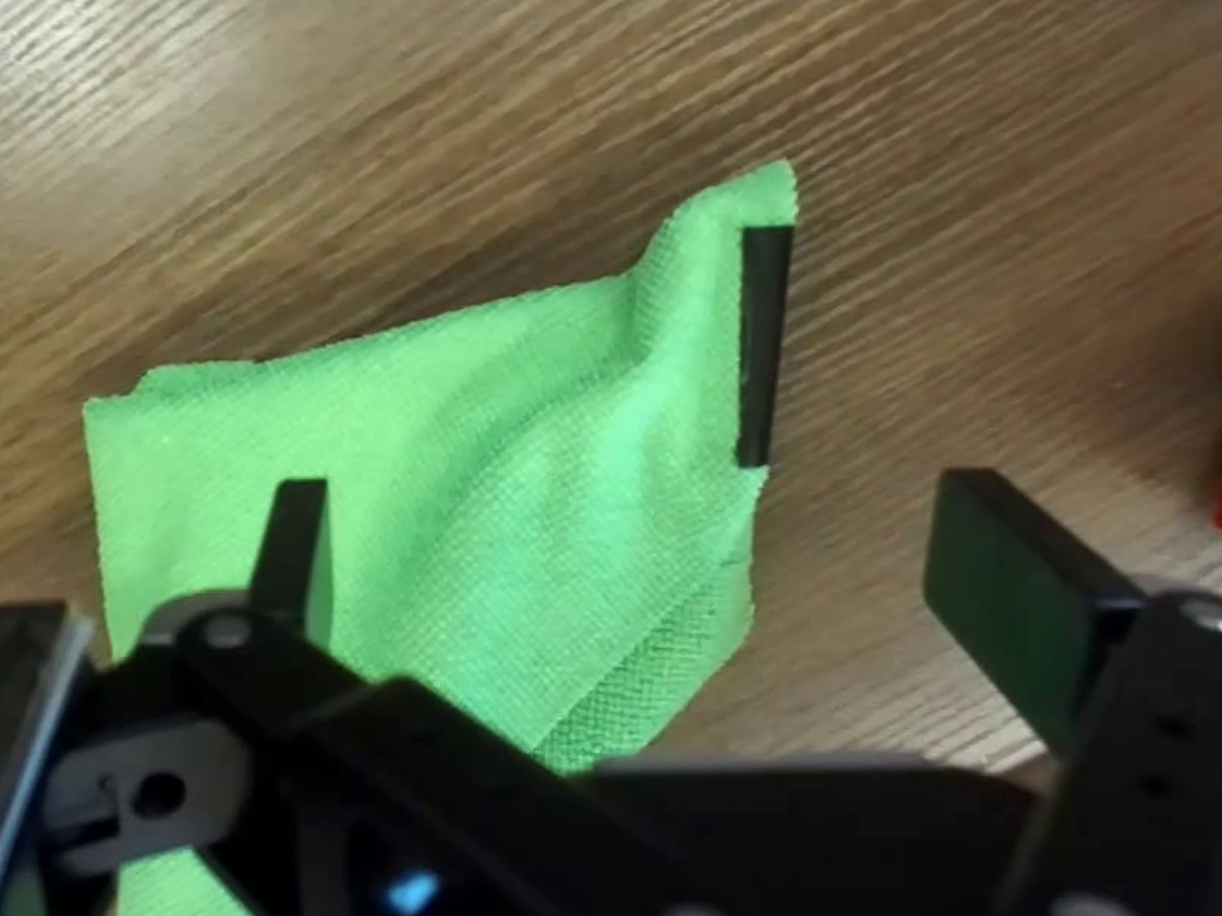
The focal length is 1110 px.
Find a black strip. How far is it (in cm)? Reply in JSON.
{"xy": [766, 347], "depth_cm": 23.8}
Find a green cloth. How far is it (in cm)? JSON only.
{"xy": [466, 466], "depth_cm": 25.1}
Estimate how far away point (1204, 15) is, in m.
0.230
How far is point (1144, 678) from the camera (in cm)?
9.5
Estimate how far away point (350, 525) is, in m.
0.256
